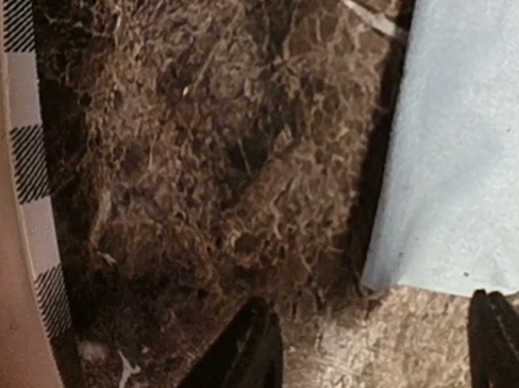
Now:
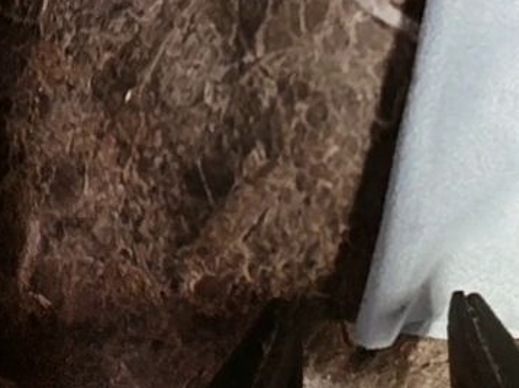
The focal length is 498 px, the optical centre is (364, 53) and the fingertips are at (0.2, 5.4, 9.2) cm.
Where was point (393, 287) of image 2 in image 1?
[393, 240]
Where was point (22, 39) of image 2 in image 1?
[100, 49]
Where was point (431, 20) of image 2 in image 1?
[416, 29]
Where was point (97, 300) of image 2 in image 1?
[155, 256]
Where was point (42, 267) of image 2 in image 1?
[111, 230]
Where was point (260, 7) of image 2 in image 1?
[285, 23]
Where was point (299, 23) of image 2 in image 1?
[315, 34]
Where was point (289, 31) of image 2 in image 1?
[308, 40]
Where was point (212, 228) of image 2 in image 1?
[249, 193]
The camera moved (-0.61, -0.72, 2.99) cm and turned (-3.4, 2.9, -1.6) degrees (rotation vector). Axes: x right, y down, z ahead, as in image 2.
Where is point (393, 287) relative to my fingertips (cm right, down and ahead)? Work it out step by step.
Match in image 1: (393, 240)
Lens distortion: too large to triangulate
Depth ~ 9.5 cm
Right of the camera ~ 0.6 cm
Down from the camera ~ 4.8 cm
From the fingertips = (right, down, depth) - fingertips = (0.6, 4.8, 9.5) - (0.2, 5.4, 9.2) = (0.4, -0.6, 0.3) cm
If I closed now, would that point be between the fingertips? yes
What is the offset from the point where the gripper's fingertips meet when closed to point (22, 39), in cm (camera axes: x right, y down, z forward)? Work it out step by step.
Match in image 1: (100, 49)
Lens distortion: too large to triangulate
Depth ~ 8.4 cm
Right of the camera ~ -6.9 cm
Down from the camera ~ -0.3 cm
From the fingertips = (right, down, depth) - fingertips = (-6.9, -0.3, 8.4) - (0.2, 5.4, 9.2) = (-7.1, -5.7, -0.8) cm
If I closed now, would that point be between the fingertips? no
